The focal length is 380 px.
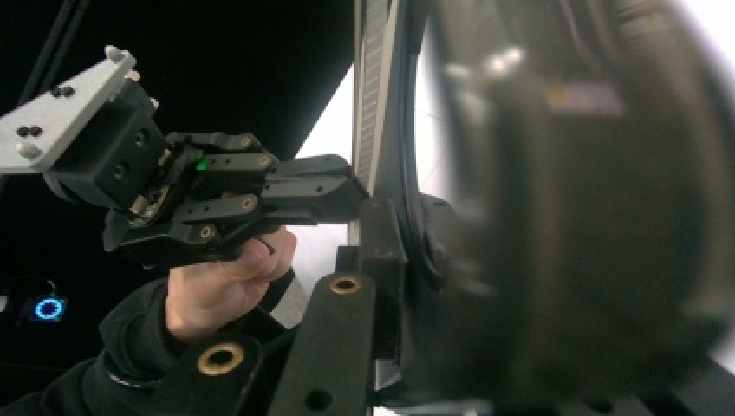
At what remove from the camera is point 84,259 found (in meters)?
0.98

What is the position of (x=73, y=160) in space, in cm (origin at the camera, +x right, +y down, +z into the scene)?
(-12.0, -1.9, 15.3)

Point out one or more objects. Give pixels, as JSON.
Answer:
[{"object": "case", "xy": [373, 104]}]

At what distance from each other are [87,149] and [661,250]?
28.2cm

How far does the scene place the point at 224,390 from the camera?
49mm

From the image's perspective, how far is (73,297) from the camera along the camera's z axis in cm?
98.3

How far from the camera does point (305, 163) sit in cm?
17.2

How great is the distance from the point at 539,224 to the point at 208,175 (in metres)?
0.19

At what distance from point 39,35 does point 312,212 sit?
0.95m

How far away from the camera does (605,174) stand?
0.740ft

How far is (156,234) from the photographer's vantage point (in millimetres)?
169

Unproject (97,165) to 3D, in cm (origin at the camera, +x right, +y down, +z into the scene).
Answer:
(-10.9, -1.7, 15.2)

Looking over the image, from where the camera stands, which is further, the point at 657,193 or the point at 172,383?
the point at 657,193

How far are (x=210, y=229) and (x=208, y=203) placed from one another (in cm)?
1.4

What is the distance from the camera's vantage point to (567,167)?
0.23 meters

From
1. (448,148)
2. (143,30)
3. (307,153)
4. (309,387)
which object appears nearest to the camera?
(309,387)

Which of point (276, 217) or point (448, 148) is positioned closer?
point (276, 217)

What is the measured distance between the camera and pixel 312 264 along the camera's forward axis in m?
0.38
